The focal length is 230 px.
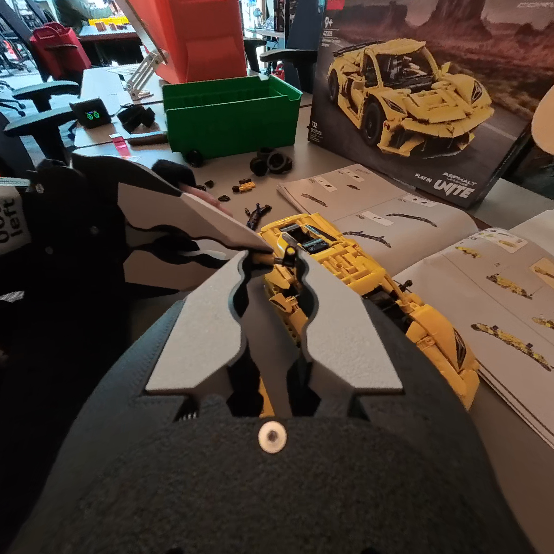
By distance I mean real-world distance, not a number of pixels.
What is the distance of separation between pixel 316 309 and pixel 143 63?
1.214m

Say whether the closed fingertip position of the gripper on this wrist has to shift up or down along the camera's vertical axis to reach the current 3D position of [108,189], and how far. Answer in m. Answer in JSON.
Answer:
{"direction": "up", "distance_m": 0.039}

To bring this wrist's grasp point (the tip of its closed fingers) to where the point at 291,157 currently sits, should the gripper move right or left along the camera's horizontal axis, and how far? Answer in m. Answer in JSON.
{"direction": "right", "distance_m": 0.034}

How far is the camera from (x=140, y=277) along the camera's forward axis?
15.9 centimetres

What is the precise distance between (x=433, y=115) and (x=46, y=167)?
0.477m

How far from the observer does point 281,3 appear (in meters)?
2.410

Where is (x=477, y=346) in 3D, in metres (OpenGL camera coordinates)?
(0.198, -0.068, -0.229)

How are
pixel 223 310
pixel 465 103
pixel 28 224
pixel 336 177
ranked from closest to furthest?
pixel 223 310, pixel 28 224, pixel 465 103, pixel 336 177

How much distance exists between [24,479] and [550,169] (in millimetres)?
2305

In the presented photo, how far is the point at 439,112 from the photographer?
35.3 cm

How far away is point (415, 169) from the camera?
1.355 ft

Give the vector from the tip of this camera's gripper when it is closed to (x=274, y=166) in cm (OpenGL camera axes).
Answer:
(-0.5, 21.2, -32.6)

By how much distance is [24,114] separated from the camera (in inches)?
114.19

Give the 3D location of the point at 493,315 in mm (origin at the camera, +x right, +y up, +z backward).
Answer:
(233, -41, -250)

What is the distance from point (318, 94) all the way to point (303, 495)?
633 millimetres

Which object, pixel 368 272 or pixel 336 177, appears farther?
pixel 336 177

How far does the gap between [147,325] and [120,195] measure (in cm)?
16.3

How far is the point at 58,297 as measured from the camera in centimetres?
25.5

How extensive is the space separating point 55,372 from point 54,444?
61mm

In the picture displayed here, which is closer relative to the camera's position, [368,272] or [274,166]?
[368,272]

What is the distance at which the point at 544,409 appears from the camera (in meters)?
0.198

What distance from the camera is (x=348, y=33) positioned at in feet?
1.323

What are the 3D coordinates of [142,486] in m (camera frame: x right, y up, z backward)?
(-0.025, -0.039, -0.043)

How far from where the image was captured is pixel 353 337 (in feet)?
0.256

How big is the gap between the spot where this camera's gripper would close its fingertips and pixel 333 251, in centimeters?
10.2

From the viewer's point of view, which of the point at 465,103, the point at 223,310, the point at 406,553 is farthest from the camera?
the point at 465,103

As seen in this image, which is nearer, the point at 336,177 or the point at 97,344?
the point at 97,344
